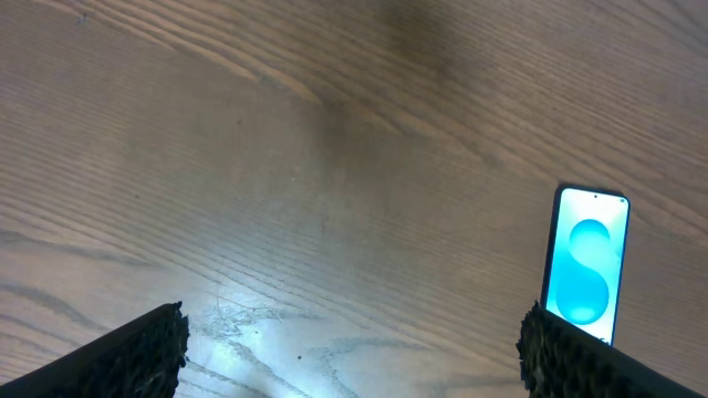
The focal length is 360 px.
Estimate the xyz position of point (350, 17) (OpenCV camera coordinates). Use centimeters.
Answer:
(-0.6, -16.9, 33.2)

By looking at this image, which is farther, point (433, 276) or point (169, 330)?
point (433, 276)

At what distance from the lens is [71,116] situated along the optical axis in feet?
0.99

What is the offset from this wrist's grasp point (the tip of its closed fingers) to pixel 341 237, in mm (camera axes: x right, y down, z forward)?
(-13, 0, 230)

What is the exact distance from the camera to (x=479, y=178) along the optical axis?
0.34 m

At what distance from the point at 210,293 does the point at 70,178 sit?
0.15 m

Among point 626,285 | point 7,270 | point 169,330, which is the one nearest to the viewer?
point 169,330

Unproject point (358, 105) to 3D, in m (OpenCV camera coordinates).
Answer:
(0.002, -0.086, 0.331)

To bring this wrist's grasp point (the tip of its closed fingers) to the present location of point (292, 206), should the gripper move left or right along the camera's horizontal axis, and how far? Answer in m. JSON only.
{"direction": "left", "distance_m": 0.057}

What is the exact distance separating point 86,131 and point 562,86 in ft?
1.45

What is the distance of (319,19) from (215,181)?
175 mm

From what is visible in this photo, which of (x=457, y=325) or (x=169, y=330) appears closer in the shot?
(x=169, y=330)

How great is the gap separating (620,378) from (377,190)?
0.27m

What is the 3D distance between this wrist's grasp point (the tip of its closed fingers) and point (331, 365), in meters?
0.26

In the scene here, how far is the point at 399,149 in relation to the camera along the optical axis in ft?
1.10

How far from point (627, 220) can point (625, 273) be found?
0.175ft

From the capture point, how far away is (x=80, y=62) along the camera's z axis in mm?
304

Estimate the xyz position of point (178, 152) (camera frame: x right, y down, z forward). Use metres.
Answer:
(-0.155, -0.041, 0.311)

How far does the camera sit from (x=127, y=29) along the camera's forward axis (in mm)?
309

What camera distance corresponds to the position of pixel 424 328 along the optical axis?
33.2 cm

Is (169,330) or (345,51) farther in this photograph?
(345,51)

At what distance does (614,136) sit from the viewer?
1.181 feet

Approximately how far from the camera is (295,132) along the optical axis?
0.32m

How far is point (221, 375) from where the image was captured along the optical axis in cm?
31.1

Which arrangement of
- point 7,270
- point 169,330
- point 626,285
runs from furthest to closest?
point 626,285
point 7,270
point 169,330

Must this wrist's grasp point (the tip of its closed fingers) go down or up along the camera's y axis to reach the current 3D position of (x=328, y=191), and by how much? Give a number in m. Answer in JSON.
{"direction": "up", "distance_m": 0.041}

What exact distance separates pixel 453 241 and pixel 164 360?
0.932 feet
